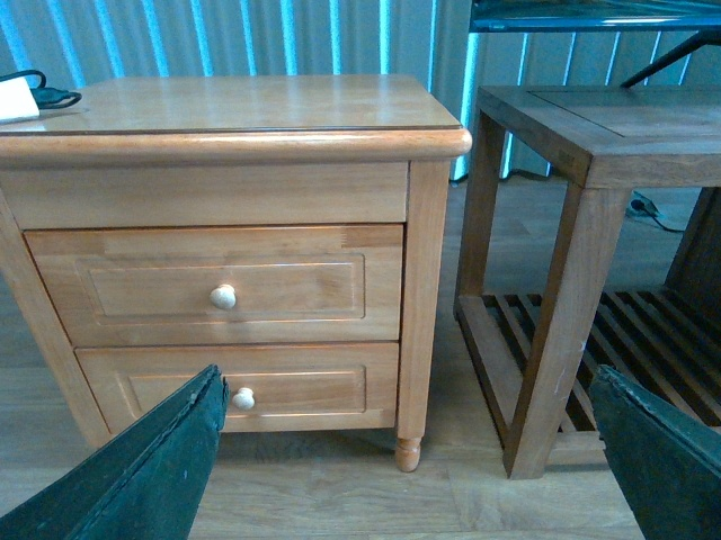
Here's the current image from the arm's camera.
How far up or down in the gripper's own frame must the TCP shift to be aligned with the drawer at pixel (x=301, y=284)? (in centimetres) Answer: In the tool frame, the vertical correction needed to align with the drawer at pixel (x=301, y=284) is 17.2 cm down.
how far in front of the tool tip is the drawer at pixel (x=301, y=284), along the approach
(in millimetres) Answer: 325 mm from the fingertips.
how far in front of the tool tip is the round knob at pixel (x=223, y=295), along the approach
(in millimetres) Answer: 306 mm from the fingertips.
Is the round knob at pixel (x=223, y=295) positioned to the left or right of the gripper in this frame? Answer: For the round knob at pixel (x=223, y=295), it's left.
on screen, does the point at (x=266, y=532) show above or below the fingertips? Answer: In the frame, the point at (x=266, y=532) is below the fingertips.
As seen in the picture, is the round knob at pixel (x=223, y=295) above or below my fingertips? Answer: In the picture, the round knob at pixel (x=223, y=295) is above the fingertips.
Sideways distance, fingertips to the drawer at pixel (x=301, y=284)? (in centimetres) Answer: 7.2 cm left, approximately.
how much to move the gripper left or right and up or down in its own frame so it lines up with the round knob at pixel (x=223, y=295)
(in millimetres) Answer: It's 148 mm left and 175 mm down in the gripper's frame.
